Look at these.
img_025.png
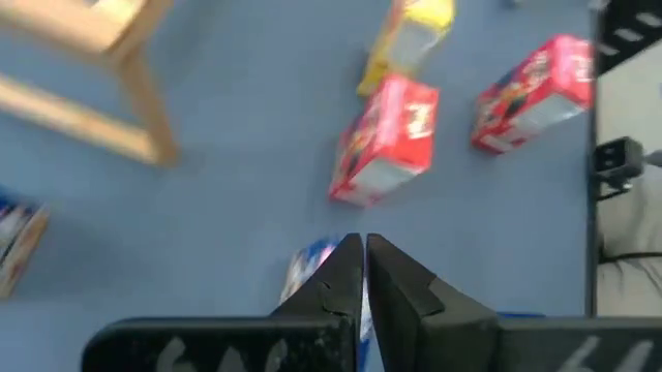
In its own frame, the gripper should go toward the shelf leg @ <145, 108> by 5 in left and 1 in up.
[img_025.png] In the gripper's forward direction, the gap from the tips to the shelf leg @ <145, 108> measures 5 in.
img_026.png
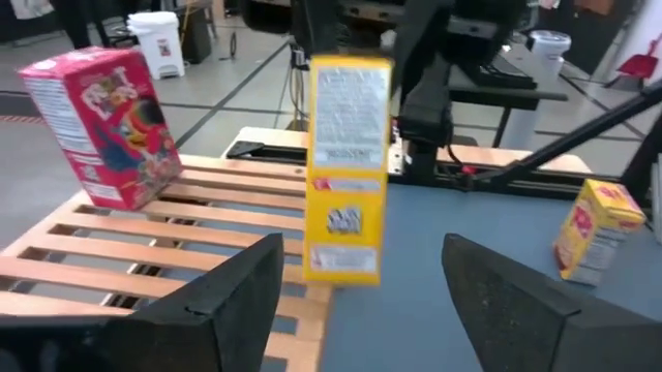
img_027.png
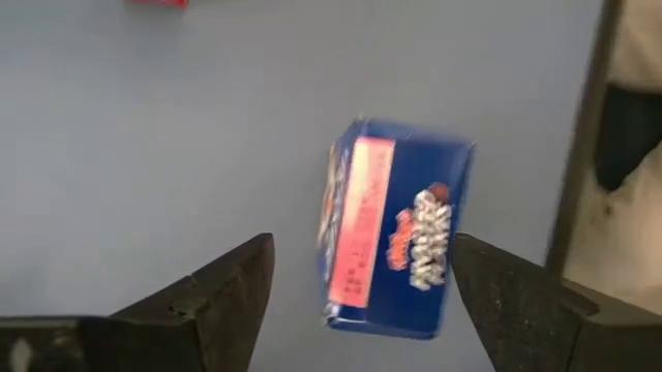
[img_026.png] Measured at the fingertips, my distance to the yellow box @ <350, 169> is 3 in.
